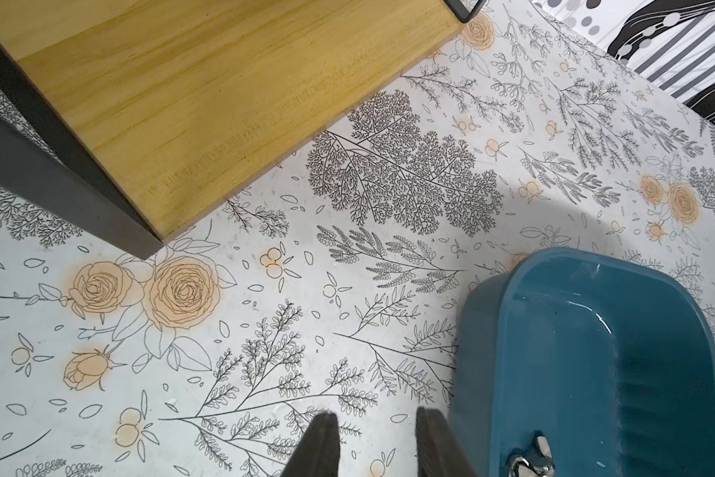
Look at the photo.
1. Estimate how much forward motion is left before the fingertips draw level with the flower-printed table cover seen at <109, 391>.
Approx. 0.060 meters.
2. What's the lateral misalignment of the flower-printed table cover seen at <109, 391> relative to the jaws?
Left by 0.135 meters.
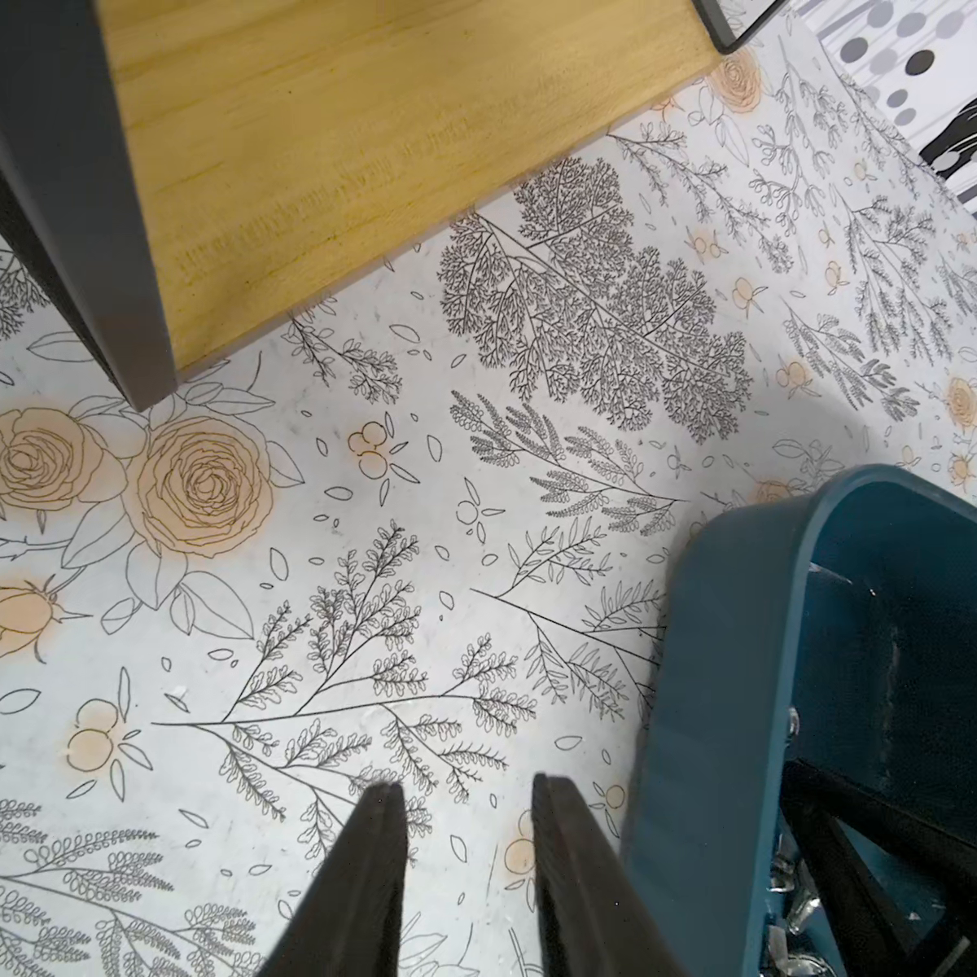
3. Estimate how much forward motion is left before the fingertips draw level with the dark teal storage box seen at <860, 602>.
Approx. 0.150 meters.
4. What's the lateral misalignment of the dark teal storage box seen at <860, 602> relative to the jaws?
Right by 0.195 meters.
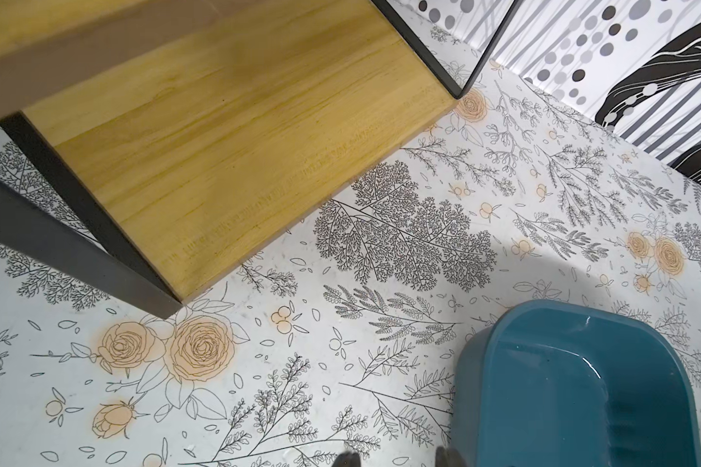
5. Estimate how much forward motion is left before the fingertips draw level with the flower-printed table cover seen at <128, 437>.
Approx. 0.066 meters.
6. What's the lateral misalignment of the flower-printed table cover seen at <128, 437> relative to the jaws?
Left by 0.151 meters.
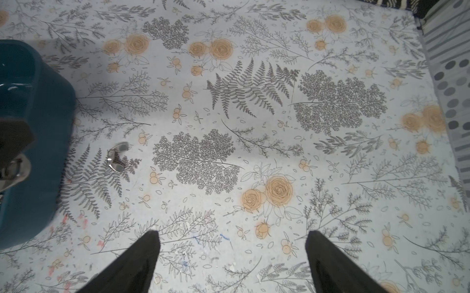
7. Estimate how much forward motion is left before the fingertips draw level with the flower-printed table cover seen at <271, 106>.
Approx. 0.200 meters.
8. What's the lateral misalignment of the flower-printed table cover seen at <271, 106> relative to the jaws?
Right by 0.060 meters.
